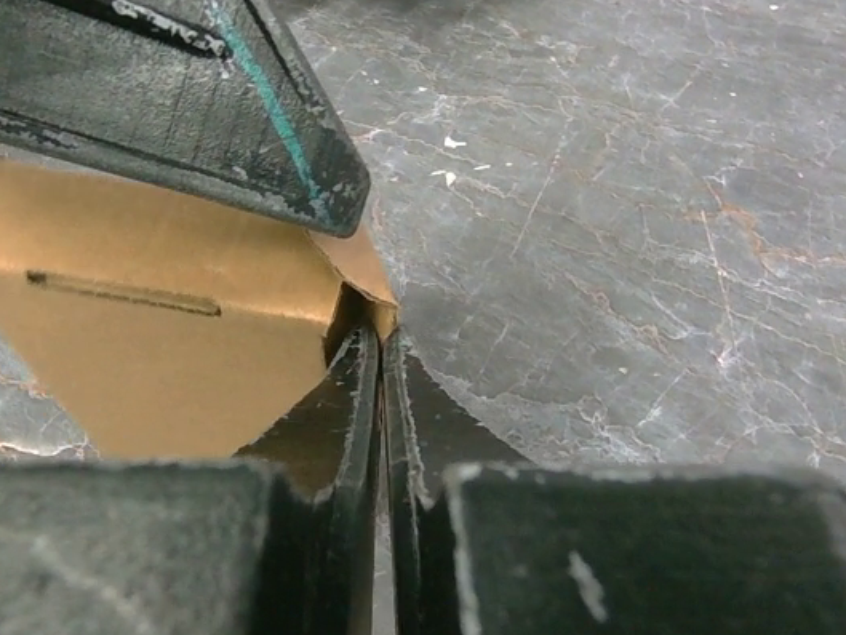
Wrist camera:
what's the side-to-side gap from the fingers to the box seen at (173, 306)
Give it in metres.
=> 0.040 metres left
